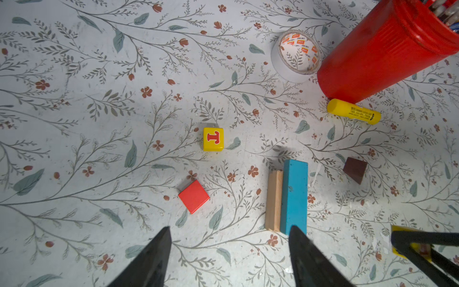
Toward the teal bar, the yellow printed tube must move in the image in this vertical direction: down.
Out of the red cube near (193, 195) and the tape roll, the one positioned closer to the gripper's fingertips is the red cube.
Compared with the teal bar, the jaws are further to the left in the image.
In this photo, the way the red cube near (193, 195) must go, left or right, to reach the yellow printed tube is right.
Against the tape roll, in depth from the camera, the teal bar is closer.
